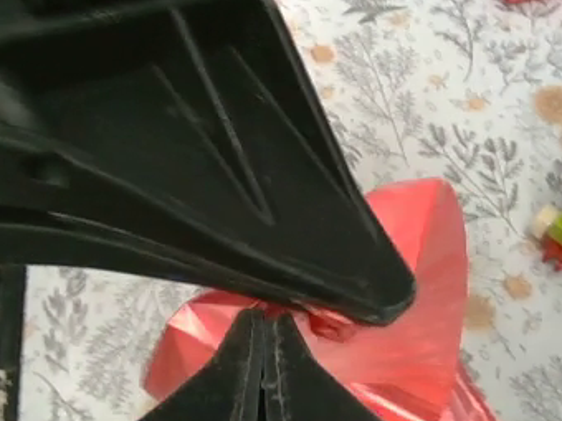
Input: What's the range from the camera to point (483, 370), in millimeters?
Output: The range from the camera to point (483, 370) is 461 millimeters.
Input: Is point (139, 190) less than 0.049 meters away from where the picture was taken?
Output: no
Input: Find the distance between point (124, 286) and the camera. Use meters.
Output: Point (124, 286) has a depth from the camera of 0.518 meters.
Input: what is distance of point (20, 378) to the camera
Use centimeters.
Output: From the viewpoint of this photo, point (20, 378) is 49.1 centimeters away.
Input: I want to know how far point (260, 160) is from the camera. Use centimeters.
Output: Point (260, 160) has a depth from the camera of 14.2 centimeters.
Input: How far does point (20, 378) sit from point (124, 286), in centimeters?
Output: The distance from point (124, 286) to point (20, 378) is 10.5 centimeters.
